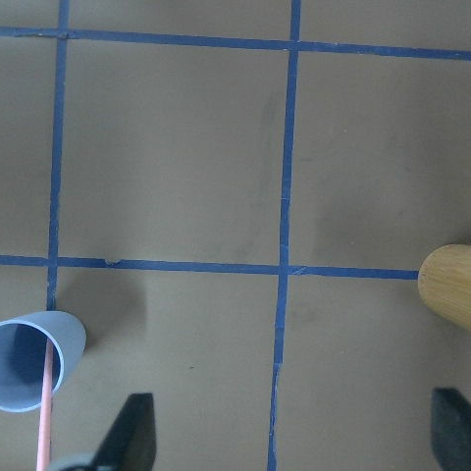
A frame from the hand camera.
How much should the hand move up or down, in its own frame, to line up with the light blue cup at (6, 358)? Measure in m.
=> Down by 0.089 meters.
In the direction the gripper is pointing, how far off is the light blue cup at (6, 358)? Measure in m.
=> About 0.262 meters.
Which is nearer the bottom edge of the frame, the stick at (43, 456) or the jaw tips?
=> The stick at (43, 456).
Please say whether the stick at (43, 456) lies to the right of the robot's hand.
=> Nope.
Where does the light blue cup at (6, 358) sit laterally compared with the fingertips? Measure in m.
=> Left by 0.249 meters.
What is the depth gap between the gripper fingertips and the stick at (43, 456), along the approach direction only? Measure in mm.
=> About 219 millimeters.
